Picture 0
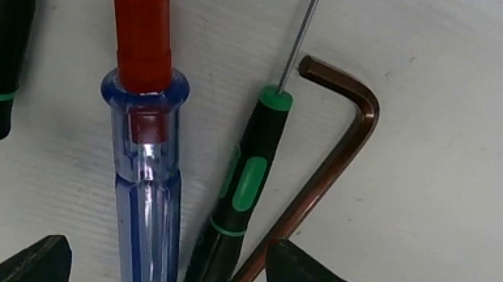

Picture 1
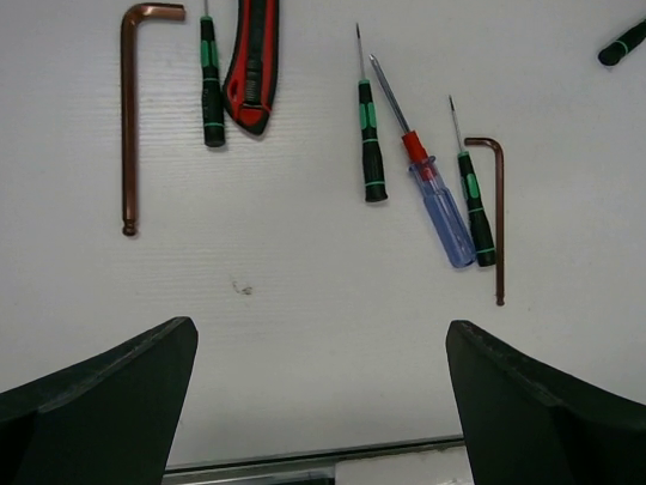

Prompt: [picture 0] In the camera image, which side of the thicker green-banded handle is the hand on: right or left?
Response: right

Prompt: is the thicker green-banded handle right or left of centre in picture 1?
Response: right

